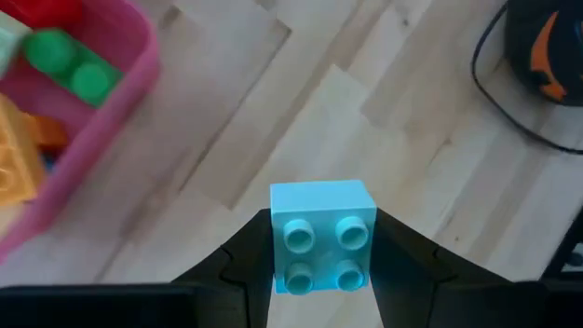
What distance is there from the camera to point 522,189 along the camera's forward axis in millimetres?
314

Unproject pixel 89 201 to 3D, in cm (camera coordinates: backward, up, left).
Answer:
(-23.2, -2.9, 15.6)

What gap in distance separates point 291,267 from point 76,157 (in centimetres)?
16.6

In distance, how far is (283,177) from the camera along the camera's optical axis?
0.262 m

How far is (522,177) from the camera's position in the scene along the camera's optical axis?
1.027 feet

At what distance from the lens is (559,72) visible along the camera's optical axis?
249 millimetres

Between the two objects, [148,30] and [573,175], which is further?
[573,175]

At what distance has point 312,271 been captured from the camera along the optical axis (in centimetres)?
9.4

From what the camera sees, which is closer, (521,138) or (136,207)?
(136,207)

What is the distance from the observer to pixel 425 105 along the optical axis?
0.286 m

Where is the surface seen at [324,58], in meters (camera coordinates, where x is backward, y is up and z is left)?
(-0.265, 0.093, -0.029)

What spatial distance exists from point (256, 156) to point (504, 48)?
0.268 meters

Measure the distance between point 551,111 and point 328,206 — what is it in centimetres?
35.4

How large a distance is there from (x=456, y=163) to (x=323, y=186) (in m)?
0.248

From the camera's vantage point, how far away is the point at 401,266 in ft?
0.238

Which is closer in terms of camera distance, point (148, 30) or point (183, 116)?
point (148, 30)

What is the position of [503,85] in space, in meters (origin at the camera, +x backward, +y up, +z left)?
(-0.302, 0.080, -0.214)

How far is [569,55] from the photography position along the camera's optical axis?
0.234 metres

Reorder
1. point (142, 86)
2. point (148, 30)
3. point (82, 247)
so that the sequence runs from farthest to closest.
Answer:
point (82, 247)
point (142, 86)
point (148, 30)

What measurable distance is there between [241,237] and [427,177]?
0.255 metres

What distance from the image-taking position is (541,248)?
1.056 feet

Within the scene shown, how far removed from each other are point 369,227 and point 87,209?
23.0cm

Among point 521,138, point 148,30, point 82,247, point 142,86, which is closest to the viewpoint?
point 148,30
